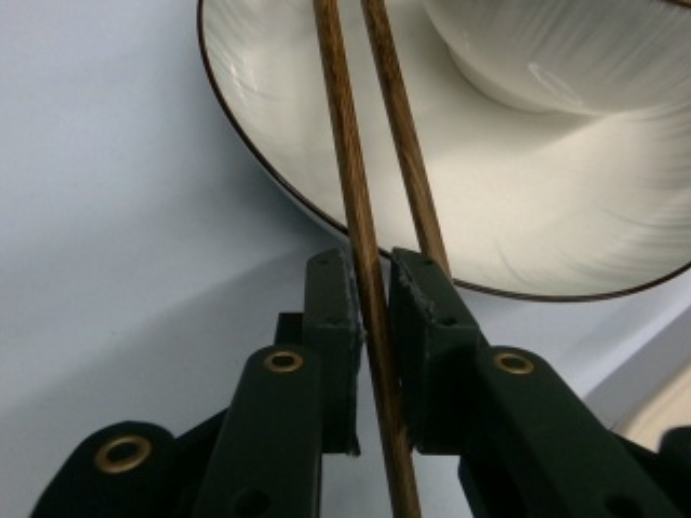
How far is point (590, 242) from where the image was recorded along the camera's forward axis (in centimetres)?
14.9

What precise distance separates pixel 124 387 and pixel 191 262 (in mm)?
37

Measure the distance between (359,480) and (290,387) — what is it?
0.066m

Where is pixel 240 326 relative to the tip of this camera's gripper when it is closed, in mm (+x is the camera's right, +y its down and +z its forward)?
(-35, 12, 14)

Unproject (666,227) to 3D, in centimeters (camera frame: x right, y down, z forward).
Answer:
(9.8, -1.0, 14.6)

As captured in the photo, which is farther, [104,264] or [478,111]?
[478,111]

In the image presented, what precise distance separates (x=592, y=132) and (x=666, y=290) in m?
0.061

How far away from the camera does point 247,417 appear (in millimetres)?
58

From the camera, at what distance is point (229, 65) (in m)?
0.137

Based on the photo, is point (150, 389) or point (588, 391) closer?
point (150, 389)

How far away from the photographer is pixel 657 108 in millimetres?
175

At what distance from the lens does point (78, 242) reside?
12.8 cm

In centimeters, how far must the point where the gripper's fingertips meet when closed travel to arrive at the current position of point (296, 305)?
2.9

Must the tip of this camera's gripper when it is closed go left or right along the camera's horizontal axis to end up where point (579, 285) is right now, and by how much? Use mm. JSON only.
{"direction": "right", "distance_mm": 56}

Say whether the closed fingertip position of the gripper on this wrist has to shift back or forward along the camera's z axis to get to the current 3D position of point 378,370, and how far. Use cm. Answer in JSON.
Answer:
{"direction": "back", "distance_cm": 2.4}

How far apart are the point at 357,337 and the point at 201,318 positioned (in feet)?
0.210

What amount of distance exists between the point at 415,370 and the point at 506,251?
79mm

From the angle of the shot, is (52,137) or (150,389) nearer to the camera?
(150,389)

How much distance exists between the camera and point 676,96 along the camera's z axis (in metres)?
0.133

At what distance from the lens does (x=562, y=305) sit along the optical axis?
0.150 meters

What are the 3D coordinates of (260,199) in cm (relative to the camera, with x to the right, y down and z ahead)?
(-2.7, -1.8, 14.4)

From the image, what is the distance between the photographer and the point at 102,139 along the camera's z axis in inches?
5.62

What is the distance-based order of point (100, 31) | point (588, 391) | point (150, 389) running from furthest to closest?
point (100, 31)
point (588, 391)
point (150, 389)

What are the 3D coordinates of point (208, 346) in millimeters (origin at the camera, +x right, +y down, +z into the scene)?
(-37, 23, 123)

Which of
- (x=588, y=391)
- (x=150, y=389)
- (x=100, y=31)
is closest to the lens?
(x=150, y=389)

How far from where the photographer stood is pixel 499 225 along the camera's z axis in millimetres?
150
